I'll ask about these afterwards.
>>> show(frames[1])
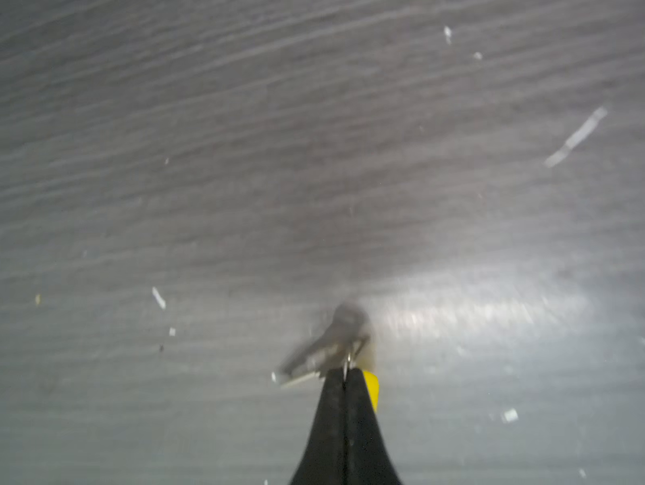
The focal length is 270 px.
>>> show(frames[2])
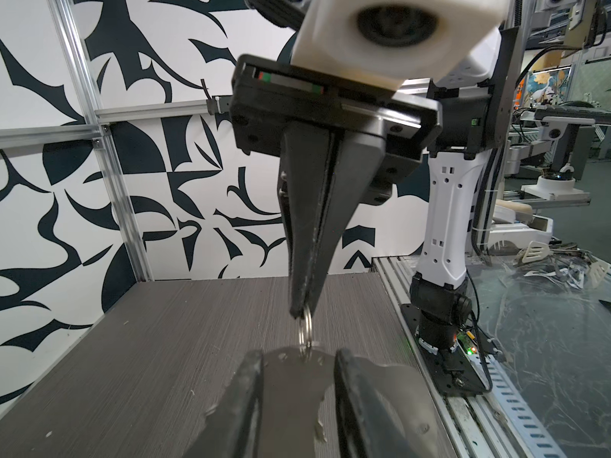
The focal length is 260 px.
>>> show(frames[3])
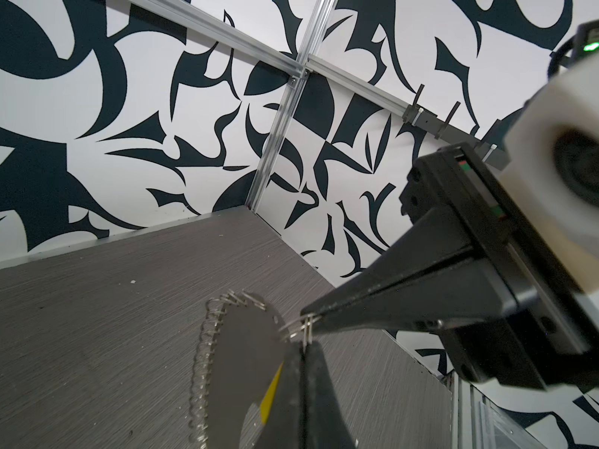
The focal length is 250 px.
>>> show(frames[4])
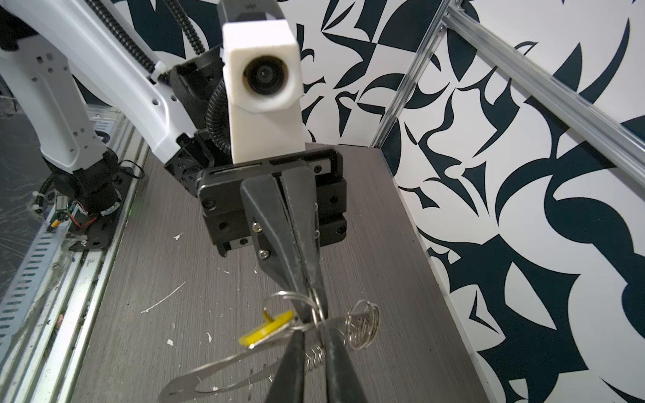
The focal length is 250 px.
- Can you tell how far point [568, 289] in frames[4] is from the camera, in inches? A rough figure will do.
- 17 inches.
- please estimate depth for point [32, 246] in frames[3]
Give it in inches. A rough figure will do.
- 17 inches.
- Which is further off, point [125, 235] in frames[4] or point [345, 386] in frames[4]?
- Point [125, 235] in frames[4].
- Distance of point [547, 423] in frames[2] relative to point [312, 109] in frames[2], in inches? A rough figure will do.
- 20 inches.
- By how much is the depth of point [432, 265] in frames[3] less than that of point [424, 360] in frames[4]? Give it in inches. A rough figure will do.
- 16 inches.
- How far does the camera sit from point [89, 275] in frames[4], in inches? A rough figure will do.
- 17 inches.
